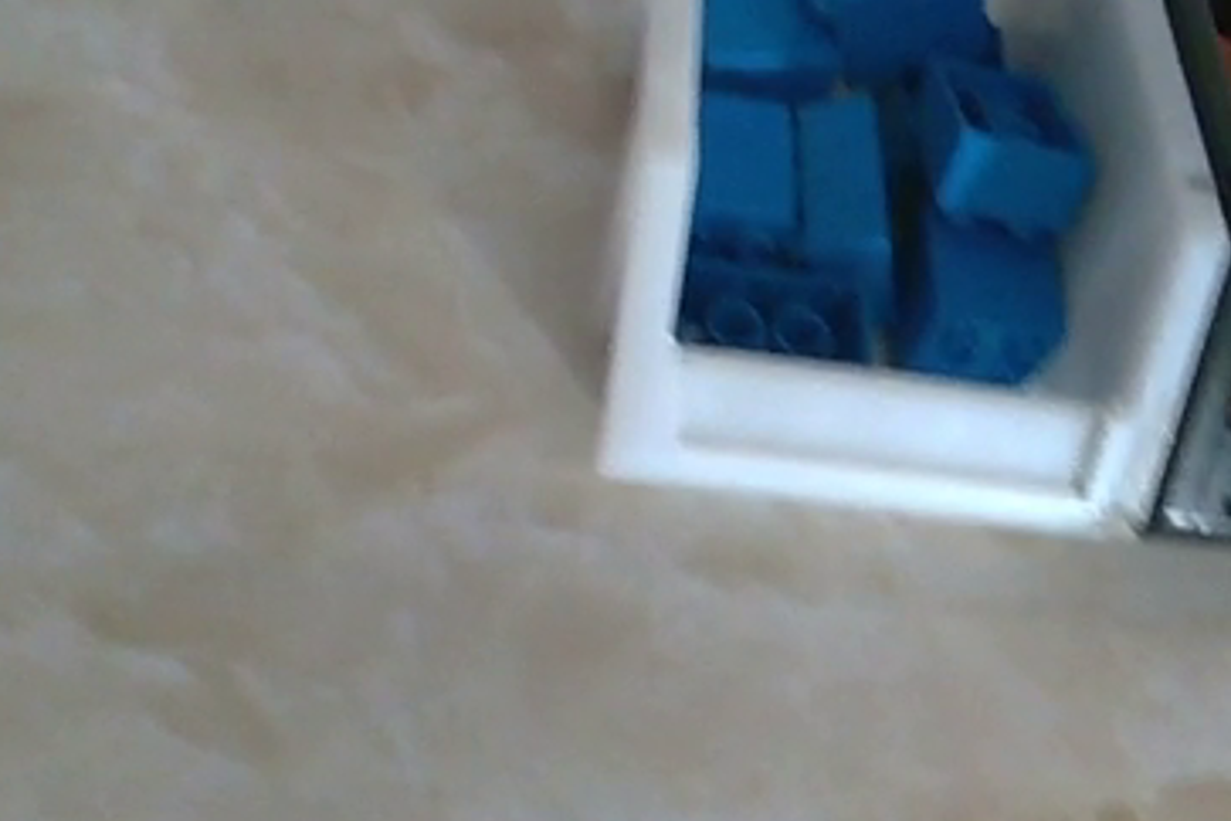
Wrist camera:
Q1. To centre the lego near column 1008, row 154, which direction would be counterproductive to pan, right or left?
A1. left

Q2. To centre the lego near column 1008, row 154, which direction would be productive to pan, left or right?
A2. right

